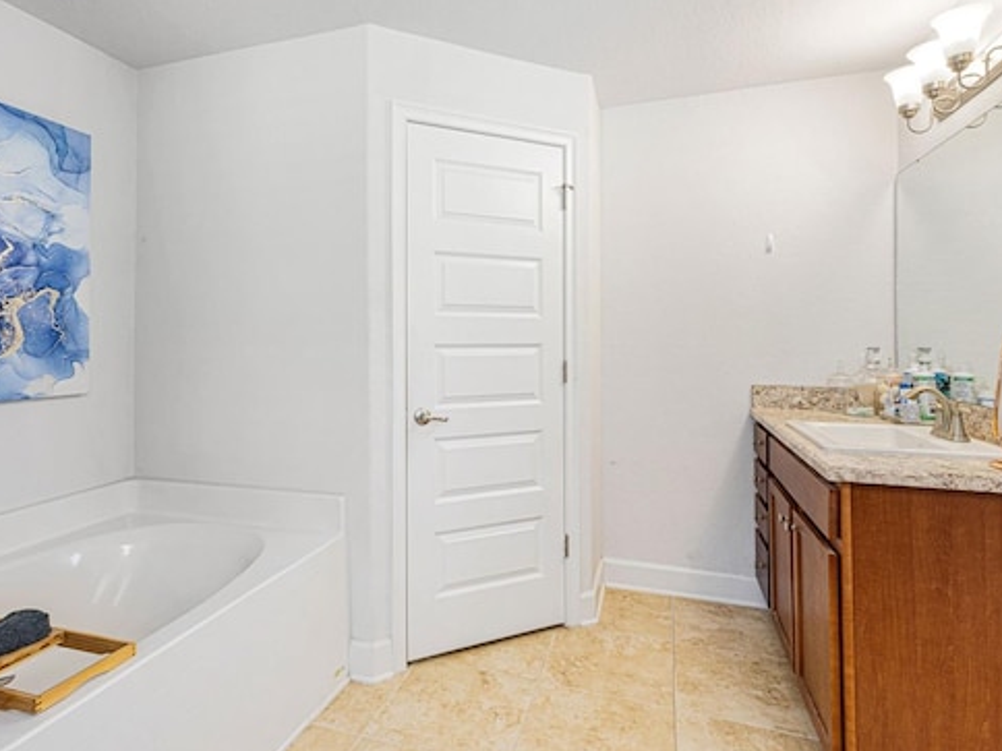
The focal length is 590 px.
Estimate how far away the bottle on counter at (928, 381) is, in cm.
220.5
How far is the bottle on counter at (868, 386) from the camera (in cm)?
252.3
